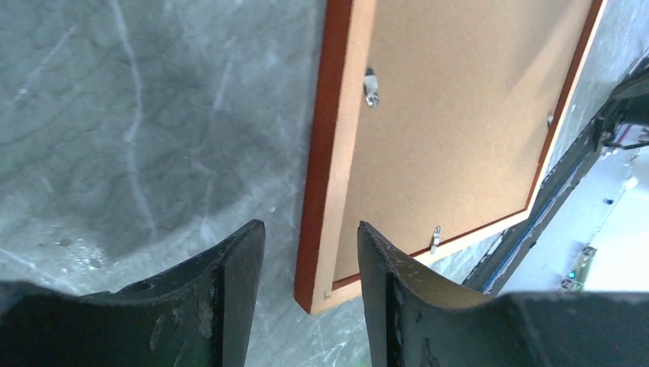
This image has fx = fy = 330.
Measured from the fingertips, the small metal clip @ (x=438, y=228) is 158 millimeters away.
